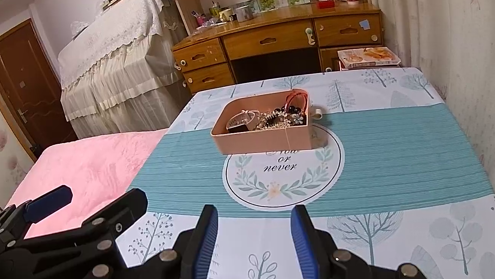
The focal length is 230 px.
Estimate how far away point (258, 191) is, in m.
0.347
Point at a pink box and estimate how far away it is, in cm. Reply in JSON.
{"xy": [291, 137], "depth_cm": 37.4}
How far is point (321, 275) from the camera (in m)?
0.071
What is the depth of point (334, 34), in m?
0.992
